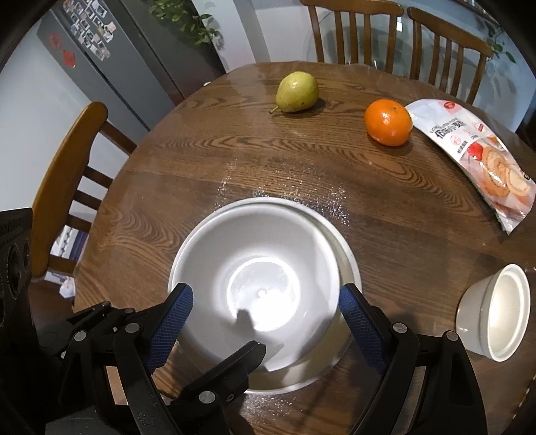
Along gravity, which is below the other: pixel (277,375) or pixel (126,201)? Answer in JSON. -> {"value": "pixel (126,201)"}
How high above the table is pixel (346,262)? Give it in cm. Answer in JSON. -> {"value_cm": 5.8}
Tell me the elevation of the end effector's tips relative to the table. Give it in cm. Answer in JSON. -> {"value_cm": 5.6}
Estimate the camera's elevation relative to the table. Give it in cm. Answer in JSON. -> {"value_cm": 18.6}
